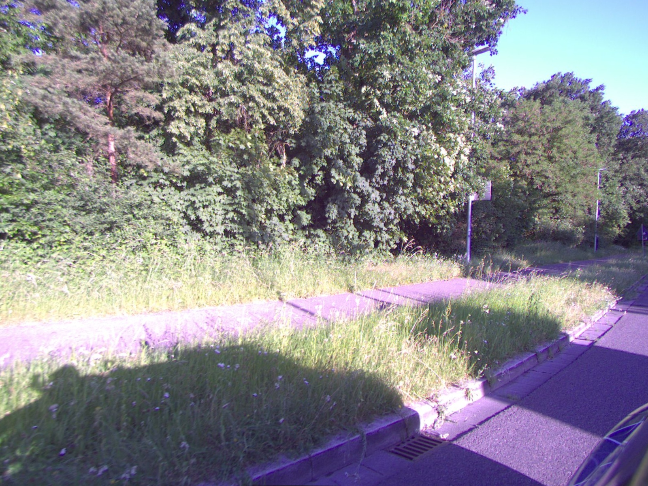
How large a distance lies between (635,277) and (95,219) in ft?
61.6

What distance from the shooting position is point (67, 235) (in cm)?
733

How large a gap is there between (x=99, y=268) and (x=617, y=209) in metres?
56.1

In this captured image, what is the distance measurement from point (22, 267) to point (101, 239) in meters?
1.71

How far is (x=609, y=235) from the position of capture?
1961 inches

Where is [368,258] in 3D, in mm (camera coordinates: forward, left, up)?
(13636, -1477, -485)

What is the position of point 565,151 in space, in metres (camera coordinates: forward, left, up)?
(40.56, -23.24, 8.54)

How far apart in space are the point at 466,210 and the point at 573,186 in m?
24.1

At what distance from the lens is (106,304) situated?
6.48 meters

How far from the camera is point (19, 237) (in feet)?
23.9

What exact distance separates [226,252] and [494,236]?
52.6 ft

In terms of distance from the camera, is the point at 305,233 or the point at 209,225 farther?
the point at 305,233

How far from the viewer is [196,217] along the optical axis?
10.7 m

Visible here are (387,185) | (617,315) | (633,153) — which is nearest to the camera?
(617,315)

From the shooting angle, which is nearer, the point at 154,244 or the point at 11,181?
the point at 11,181

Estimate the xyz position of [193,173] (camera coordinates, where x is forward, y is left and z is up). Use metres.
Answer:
(10.75, 3.58, 1.82)

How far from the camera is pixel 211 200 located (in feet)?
33.4

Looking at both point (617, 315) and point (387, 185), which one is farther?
point (387, 185)

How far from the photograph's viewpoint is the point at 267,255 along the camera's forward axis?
375 inches

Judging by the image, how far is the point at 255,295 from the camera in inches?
313

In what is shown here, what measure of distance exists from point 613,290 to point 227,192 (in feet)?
35.0

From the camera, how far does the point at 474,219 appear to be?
18684 millimetres

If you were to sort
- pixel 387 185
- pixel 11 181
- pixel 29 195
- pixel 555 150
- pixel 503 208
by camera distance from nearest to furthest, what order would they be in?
pixel 11 181
pixel 29 195
pixel 387 185
pixel 503 208
pixel 555 150
